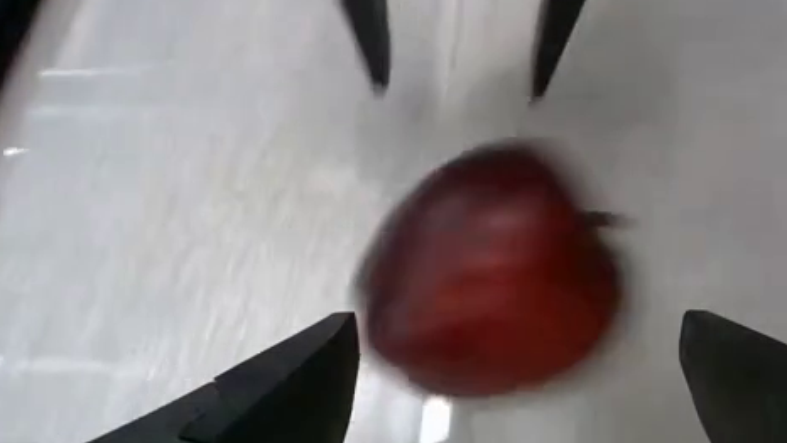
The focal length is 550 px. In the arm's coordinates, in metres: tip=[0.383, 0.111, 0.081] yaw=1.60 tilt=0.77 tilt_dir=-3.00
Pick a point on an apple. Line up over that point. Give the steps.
Apple: at (495, 293)
Spot straight below the gripper: (525, 399)
Gap right in the image: about -0.006 m
Gap up in the image: about 0.017 m
Image right, in the arm's axes = (cos(yaw), sin(yaw)) = (cos(1.60), sin(1.60)) = (-0.029, 1.000)
Image up, in the arm's axes = (-sin(yaw), cos(yaw)) = (-1.000, -0.029)
Move = gap right * image right + gap up * image up = -0.006 * (-0.029, 1.000) + 0.017 * (-1.000, -0.029) = (-0.017, -0.006) m
Goal = tip + move = (0.383, 0.111) + (-0.017, -0.006) = (0.366, 0.105) m
Length of the move = sqrt((-0.017)^2 + (-0.006)^2) = 0.018 m
Lined up before the move (within 0.02 m)? 0.018 < 0.02, so yes
